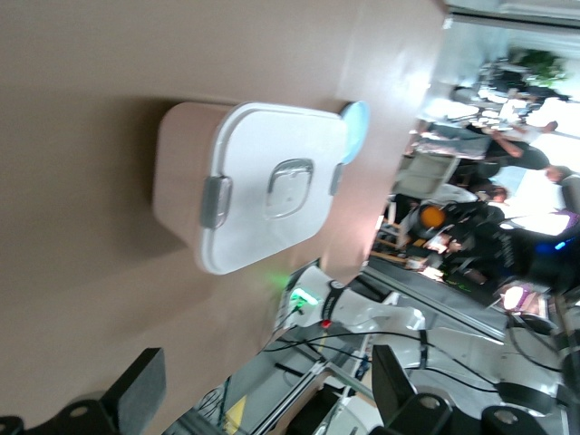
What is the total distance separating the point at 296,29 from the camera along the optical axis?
2.134ft

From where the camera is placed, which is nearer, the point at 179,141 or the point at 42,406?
the point at 179,141

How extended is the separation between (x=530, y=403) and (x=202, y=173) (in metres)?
0.709

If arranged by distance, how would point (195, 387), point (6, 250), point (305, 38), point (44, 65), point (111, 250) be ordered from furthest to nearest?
point (195, 387)
point (305, 38)
point (111, 250)
point (6, 250)
point (44, 65)

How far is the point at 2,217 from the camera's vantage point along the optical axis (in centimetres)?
37.8

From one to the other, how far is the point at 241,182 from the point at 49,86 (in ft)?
0.741

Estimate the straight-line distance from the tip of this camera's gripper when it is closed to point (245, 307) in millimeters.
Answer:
775

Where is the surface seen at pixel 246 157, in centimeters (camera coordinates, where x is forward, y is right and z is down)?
(43.0, -5.6, -7.8)

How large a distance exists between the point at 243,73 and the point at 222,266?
0.327 metres

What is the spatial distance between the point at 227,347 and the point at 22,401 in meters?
0.489

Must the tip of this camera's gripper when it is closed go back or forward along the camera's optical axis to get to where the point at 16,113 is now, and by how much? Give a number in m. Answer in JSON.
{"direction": "forward", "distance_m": 0.188}

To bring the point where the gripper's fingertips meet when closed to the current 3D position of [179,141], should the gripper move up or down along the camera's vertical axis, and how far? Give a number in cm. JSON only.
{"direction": "up", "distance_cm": 16.3}

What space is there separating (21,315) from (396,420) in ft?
1.662

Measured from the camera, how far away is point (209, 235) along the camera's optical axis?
1.418 ft

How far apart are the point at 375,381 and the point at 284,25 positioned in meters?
0.632

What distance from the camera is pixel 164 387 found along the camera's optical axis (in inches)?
5.81

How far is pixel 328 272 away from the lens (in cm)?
136.3

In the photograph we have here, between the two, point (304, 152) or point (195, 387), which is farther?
point (195, 387)

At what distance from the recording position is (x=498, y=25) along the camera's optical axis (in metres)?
1.278

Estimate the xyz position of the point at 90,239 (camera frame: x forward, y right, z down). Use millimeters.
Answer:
(473, -275, 25)

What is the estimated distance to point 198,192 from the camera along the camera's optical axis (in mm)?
423

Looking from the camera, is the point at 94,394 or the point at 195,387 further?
the point at 195,387

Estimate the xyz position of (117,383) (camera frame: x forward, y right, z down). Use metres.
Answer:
(0.118, -0.060, 0.055)

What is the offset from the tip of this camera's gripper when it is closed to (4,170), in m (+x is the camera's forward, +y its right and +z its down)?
(0.199, -0.291, -0.115)

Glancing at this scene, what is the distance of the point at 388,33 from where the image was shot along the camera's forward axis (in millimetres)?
978

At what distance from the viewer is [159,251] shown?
0.588 m

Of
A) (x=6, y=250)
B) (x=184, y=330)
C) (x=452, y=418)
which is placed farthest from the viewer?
(x=184, y=330)
